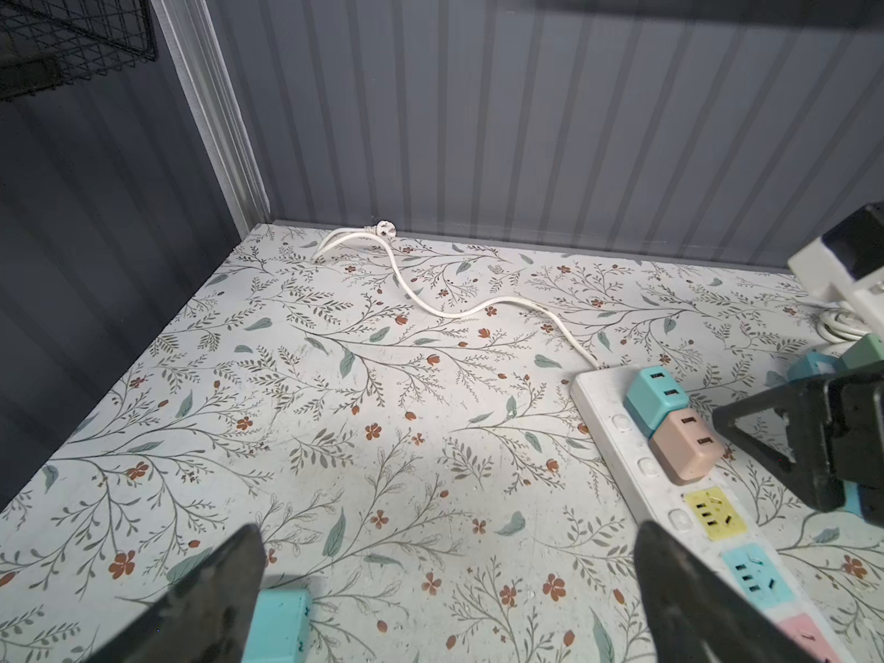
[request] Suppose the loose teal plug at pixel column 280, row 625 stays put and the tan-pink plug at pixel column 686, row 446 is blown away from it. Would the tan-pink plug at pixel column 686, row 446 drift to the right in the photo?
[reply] Yes
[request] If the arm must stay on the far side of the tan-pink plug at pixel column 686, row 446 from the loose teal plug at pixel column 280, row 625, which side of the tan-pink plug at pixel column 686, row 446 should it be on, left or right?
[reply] Right
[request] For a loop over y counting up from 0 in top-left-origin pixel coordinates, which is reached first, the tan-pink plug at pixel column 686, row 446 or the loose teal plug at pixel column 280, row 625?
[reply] The tan-pink plug
